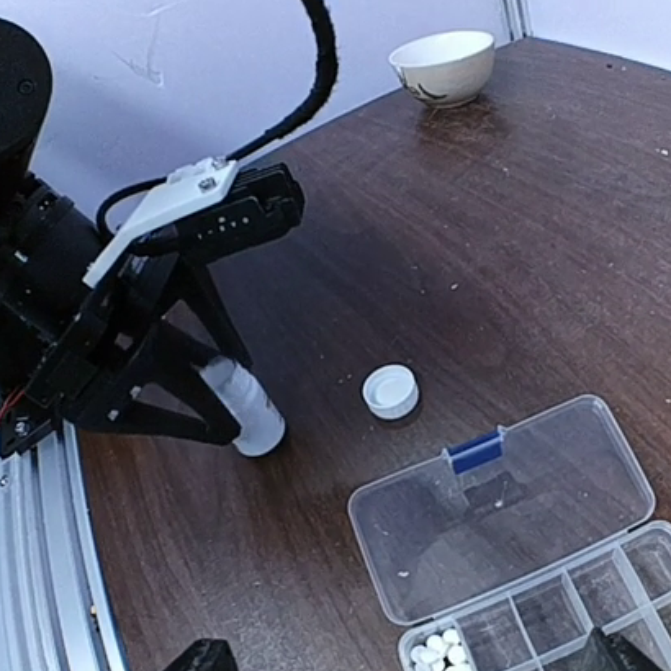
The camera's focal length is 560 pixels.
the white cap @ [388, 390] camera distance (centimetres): 31.3
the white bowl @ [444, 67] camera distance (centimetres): 50.1
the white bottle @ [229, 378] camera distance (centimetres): 28.2
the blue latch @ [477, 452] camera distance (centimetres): 25.2
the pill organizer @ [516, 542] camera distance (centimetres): 24.4
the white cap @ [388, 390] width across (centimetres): 3.2
